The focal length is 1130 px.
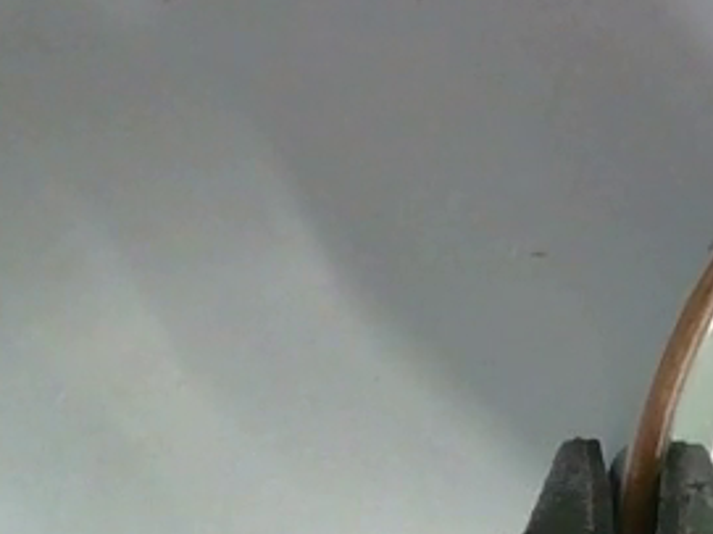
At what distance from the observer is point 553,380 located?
19.2cm

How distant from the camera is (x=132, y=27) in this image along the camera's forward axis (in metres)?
0.176

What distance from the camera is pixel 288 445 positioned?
185 millimetres

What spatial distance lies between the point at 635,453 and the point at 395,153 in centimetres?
7.5

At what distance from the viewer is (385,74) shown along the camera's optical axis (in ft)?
0.599

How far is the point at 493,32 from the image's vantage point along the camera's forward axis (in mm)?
185

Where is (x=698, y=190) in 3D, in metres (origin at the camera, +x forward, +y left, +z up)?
(0.194, -0.060, 0.014)

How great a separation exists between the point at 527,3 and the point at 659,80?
0.026m

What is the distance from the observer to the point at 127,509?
181mm

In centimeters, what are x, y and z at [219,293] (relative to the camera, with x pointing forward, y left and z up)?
(18.1, 1.9, -0.4)

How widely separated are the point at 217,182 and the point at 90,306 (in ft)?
0.082

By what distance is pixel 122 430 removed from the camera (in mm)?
180

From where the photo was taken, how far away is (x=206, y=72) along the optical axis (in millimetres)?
178

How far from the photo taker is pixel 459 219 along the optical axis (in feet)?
0.612

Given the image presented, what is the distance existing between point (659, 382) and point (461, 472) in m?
0.072

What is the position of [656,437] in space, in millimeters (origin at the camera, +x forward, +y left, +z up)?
(124, -34, -19)

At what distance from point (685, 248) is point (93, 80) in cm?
9.7
